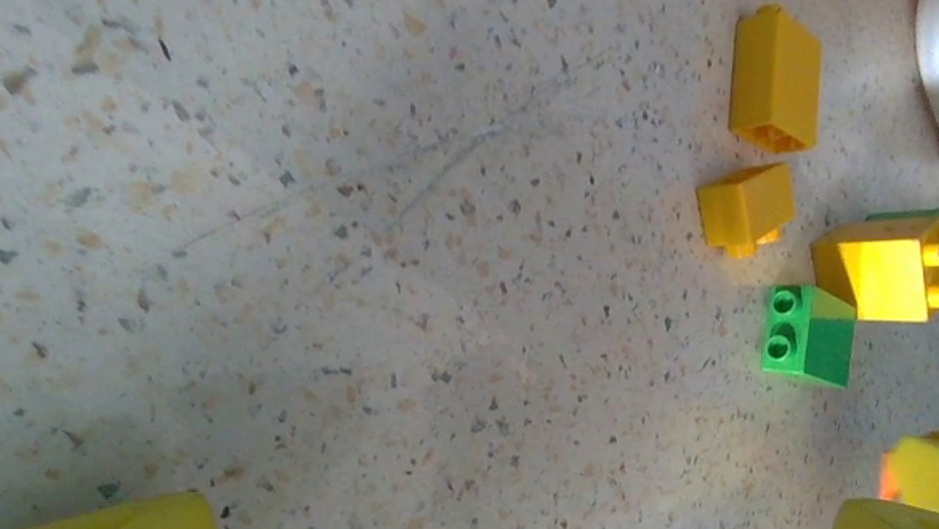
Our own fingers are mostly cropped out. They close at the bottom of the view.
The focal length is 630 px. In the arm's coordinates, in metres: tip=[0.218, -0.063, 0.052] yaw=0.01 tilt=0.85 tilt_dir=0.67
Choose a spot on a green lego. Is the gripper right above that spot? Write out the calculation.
Green lego: pixel (810, 324)
Spot straight below the gripper: (377, 468)
Error right in the picture ≈ 0.155 m
Error up in the picture ≈ 0.026 m
Picture right, in the arm's axes = (cos(yaw), sin(yaw)) = (cos(0.01), sin(0.01)) = (1.000, 0.010)
Picture up, in the arm's axes = (-sin(yaw), cos(yaw)) = (-0.010, 1.000)
Move = error right × picture right + error up × picture up = 0.155 × (1.000, 0.010) + 0.026 × (-0.010, 1.000) = (0.155, 0.028) m
New position = tip + move = (0.218, -0.063) + (0.155, 0.028) = (0.373, -0.035) m
Distance to move = √(0.155² + 0.028²) = 0.158 m
Lined up (within 0.02 m)? 0.158 ≥ 0.02, so no
